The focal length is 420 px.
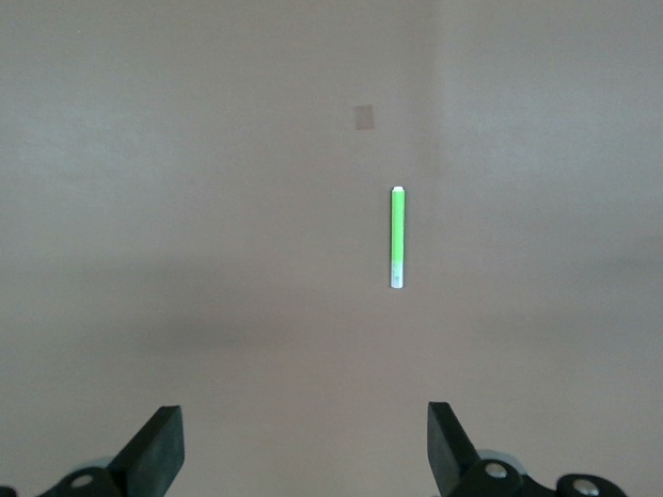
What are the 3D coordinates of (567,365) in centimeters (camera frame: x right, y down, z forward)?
(32.7, 16.2, 56.5)

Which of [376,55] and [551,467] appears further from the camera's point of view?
[551,467]

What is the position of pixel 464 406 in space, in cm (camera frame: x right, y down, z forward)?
(18.8, 22.3, 57.5)

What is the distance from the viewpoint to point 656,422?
1.883 ft

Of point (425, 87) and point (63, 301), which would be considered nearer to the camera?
point (425, 87)

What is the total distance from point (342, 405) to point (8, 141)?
1.862 ft

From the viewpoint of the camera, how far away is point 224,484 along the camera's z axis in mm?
597

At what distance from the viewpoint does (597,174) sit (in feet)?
1.743

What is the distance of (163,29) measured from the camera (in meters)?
0.517

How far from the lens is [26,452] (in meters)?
0.595

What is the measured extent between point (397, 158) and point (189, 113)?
272 millimetres

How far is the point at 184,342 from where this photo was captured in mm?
570

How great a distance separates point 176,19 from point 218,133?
0.480ft

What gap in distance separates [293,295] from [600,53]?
0.495 m

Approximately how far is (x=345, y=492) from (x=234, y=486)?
6.42 inches

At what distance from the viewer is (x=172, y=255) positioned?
1.817 ft

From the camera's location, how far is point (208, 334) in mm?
567

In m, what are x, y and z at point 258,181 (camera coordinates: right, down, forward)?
(-0.094, -0.087, 0.540)

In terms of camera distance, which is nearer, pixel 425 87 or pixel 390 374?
pixel 425 87

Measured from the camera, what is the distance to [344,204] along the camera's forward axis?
21.33 inches

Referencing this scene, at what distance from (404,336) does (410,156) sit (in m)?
0.241

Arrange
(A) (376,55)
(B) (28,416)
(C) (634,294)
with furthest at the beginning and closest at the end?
(B) (28,416)
(C) (634,294)
(A) (376,55)

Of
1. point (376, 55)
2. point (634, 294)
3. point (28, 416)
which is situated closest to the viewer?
point (376, 55)
